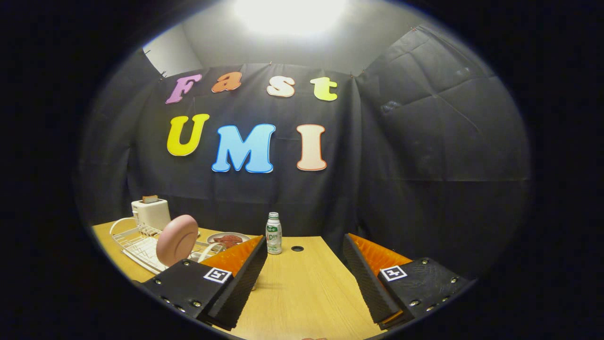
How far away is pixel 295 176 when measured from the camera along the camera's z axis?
0.807 m

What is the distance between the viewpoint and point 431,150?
0.435 meters

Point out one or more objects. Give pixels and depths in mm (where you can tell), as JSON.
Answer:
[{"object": "white wire dish rack", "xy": [131, 242]}, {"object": "small white bottle", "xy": [273, 233], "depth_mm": 504}, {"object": "wooden table", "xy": [307, 293]}, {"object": "pink plate", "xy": [176, 239]}, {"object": "shallow dish", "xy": [228, 238], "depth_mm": 568}, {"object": "white toaster", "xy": [151, 212]}]

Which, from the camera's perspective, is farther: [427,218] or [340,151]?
[340,151]

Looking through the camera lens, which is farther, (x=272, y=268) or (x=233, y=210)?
(x=233, y=210)

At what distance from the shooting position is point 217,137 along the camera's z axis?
756mm

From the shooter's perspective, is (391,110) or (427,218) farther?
(391,110)

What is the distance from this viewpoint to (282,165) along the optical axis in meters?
0.801

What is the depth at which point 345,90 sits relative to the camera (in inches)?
35.84

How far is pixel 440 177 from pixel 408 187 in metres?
0.157

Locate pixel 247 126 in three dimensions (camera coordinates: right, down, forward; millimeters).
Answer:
(-337, -321, 793)

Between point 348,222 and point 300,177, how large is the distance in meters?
0.389

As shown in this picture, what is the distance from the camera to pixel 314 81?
0.898m

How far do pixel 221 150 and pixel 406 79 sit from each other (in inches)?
42.22

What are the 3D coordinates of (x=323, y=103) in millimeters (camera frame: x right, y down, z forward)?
(106, -536, 886)

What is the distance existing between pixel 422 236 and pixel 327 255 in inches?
14.89

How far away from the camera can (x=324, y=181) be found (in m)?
0.824

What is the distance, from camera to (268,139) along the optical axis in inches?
31.67
